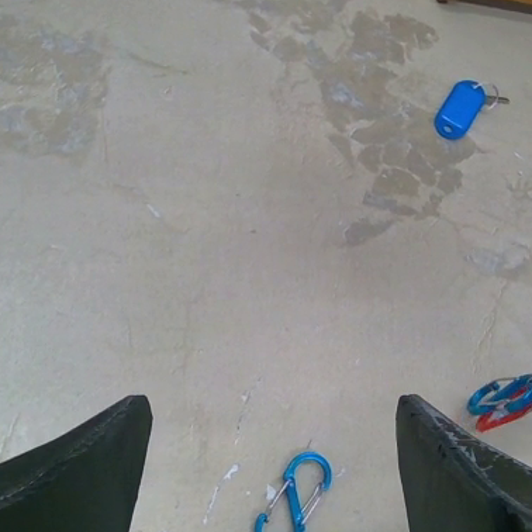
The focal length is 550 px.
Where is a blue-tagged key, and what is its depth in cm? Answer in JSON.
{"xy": [466, 100], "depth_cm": 35.1}
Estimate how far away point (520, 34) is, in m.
0.383
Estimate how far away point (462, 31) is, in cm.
37.1
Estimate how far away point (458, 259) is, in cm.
32.7
